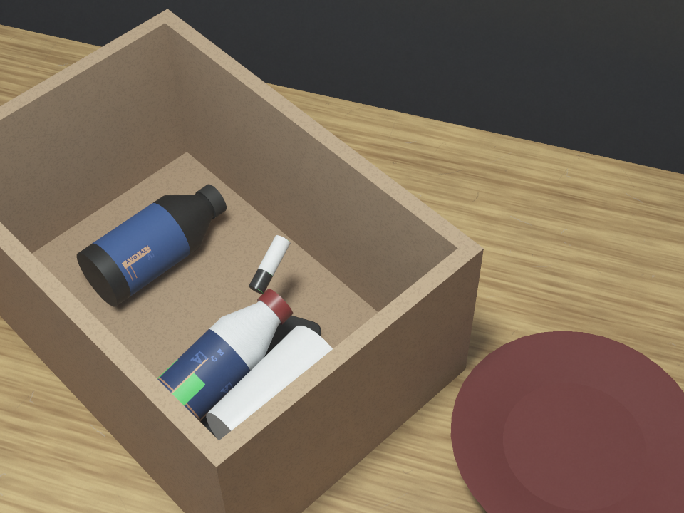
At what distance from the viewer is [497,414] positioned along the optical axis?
0.939m

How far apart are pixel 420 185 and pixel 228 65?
0.796ft

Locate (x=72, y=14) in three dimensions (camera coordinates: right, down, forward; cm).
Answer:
(-33.9, -30.4, 141.1)

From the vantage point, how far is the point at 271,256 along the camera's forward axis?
942 millimetres

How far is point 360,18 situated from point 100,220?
1.298ft

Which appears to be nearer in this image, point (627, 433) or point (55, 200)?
point (627, 433)

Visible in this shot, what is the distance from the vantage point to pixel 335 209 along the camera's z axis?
37.57 inches

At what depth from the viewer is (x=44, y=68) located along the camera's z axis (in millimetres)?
1209

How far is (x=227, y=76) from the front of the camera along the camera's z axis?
96.5 centimetres

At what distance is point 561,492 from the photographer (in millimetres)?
899

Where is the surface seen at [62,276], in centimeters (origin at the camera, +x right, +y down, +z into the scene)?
(-25.8, 1.9, 103.5)

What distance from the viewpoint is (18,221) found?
101.3 cm

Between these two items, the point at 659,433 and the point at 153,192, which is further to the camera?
the point at 153,192

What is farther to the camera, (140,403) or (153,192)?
(153,192)

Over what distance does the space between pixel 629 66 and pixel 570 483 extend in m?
0.506

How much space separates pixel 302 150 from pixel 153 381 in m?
0.260

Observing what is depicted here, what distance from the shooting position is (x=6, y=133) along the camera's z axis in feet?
3.082

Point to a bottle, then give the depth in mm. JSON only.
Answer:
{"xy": [149, 243], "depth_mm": 991}

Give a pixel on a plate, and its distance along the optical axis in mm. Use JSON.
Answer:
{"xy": [570, 428], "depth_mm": 934}
